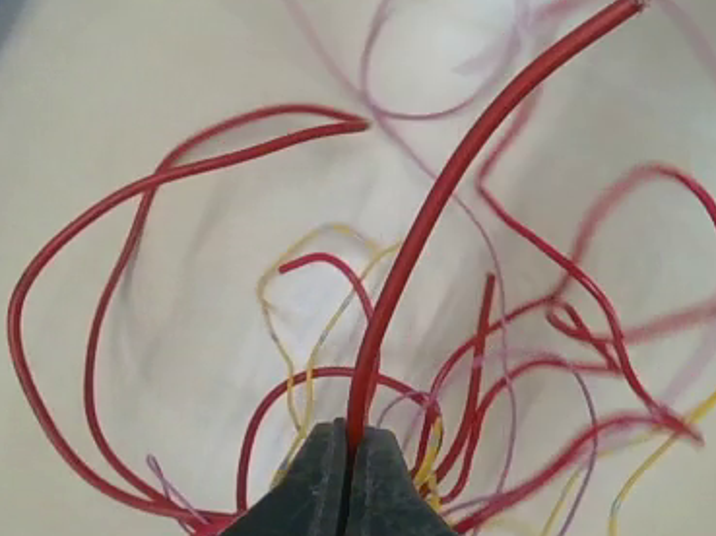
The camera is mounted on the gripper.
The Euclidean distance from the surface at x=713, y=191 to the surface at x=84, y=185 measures 0.226m.
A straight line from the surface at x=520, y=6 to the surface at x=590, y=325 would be 0.112m long.
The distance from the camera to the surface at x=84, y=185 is 0.292m.
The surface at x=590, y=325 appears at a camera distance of 0.268m.
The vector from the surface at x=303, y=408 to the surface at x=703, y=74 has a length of 0.182m.
